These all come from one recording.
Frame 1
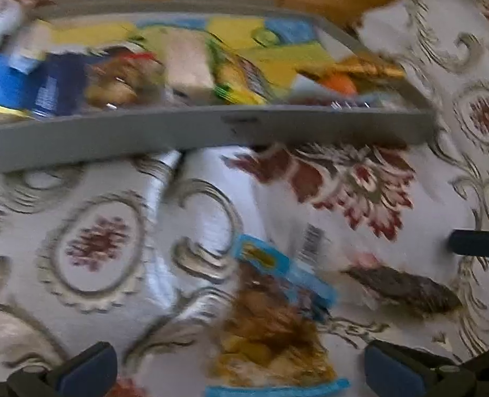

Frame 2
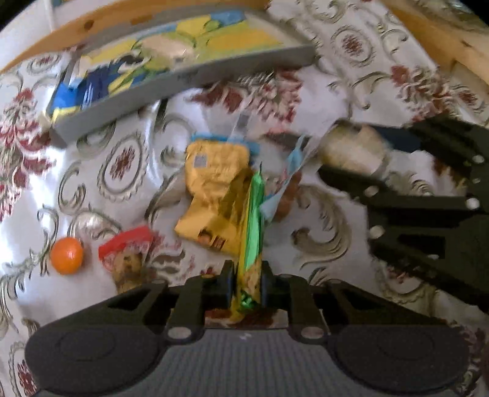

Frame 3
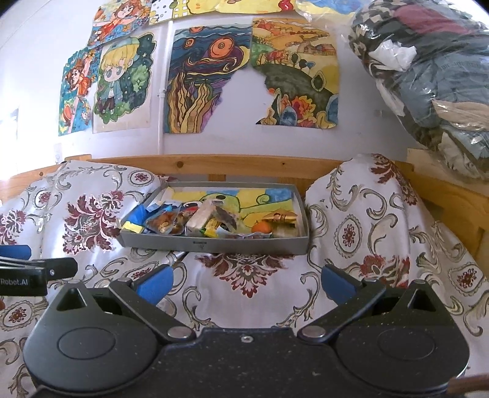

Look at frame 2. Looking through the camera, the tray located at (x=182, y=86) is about 8.8 inches away.
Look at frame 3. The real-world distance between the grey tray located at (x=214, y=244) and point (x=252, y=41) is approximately 23.6 inches.
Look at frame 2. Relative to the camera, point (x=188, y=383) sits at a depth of 1.6 inches.
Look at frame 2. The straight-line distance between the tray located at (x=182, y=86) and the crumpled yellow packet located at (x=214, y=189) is 5.3 inches.
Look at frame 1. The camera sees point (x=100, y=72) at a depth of 11.5 inches.
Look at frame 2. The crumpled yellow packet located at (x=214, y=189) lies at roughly 7.9 inches from the camera.
